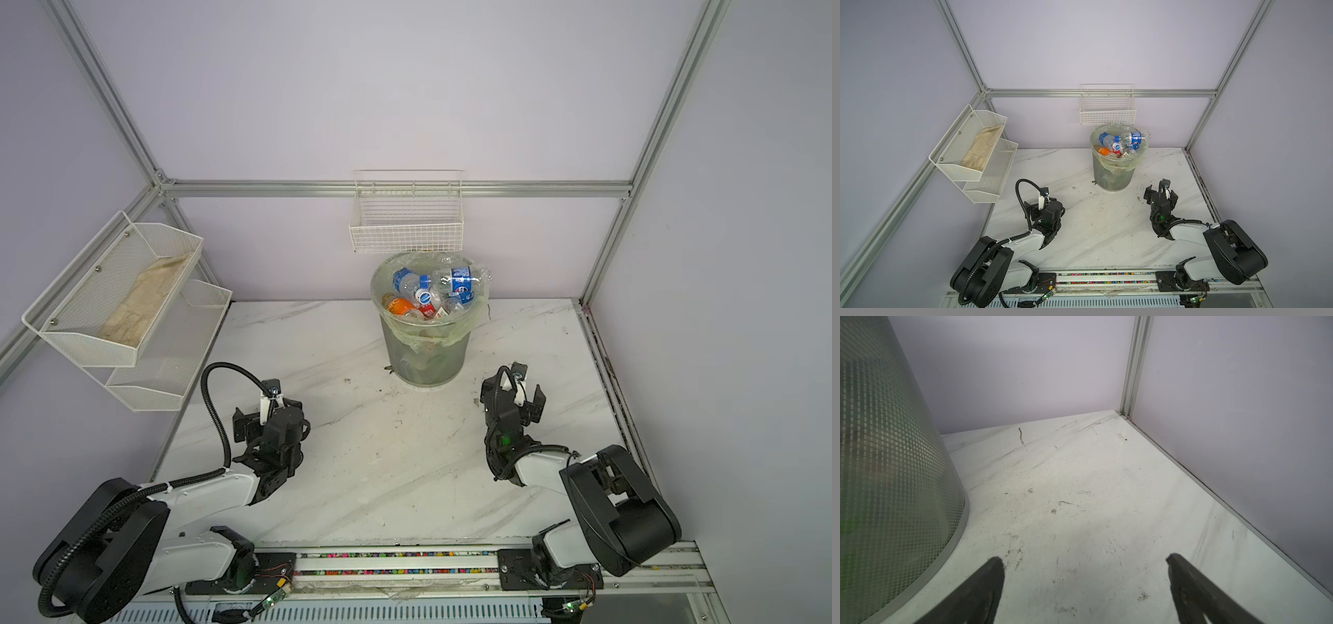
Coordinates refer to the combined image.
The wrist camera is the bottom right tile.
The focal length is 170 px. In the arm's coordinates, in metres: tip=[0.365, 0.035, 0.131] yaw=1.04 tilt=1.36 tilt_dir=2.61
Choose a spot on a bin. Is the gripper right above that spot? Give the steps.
Bin: pixel (893, 449)
Spot straight below the gripper: (1081, 621)
Offset right in the picture ≈ -0.153 m
Offset up in the picture ≈ 0.077 m
Picture right, in the arm's axes = (cos(yaw), sin(yaw)) = (cos(1.04), sin(1.04)) = (0.506, 0.862)
Picture up, in the arm's axes = (-sin(yaw), cos(yaw)) = (-0.862, 0.506)
Move = offset right × picture right + offset up × picture up = -0.153 × (0.506, 0.862) + 0.077 × (-0.862, 0.506) = (-0.144, -0.093) m
Goal = tip + move = (0.365, 0.035) + (-0.144, -0.093) = (0.221, -0.058) m
Length of the move = √((-0.144)² + (-0.093)²) = 0.171 m
Lined up (within 0.02 m)? 0.171 ≥ 0.02, so no
